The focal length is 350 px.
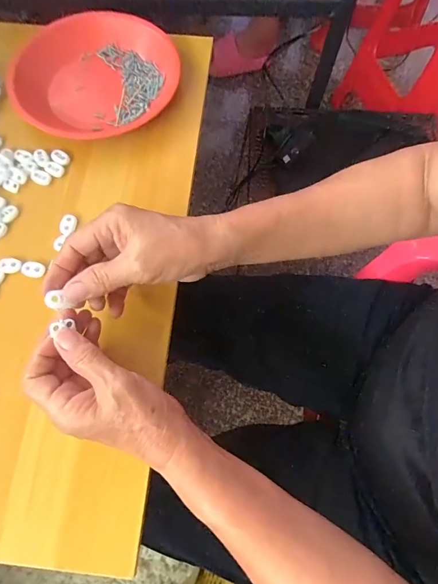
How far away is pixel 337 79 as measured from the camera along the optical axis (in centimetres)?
126.4

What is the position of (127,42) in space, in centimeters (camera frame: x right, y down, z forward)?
(-11.6, -31.7, 45.0)

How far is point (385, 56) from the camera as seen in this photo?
1.13 metres

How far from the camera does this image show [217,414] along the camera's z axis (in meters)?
0.81

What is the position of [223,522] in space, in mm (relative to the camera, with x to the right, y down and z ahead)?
(3, 161, 240)

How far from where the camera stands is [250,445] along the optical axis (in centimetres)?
45.4

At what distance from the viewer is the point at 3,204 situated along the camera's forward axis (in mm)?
366

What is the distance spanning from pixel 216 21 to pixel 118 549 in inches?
51.03

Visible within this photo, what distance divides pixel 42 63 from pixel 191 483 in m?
0.50

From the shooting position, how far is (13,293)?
0.34 m

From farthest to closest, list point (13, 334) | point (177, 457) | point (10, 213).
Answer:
point (10, 213) > point (13, 334) > point (177, 457)

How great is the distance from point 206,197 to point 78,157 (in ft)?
2.06

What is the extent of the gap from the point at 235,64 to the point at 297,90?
22.4 centimetres

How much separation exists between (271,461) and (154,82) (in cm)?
49.2

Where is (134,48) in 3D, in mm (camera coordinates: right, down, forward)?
(-108, -308, 450)

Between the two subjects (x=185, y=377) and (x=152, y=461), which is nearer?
(x=152, y=461)

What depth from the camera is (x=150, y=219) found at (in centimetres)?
26.9

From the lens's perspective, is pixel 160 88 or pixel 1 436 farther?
pixel 160 88

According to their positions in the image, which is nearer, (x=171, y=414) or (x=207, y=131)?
(x=171, y=414)

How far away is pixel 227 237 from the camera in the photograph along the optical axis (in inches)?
10.98

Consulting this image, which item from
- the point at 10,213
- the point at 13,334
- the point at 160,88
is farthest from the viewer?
the point at 160,88

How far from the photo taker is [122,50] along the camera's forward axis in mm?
452

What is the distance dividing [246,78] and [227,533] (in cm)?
125.1
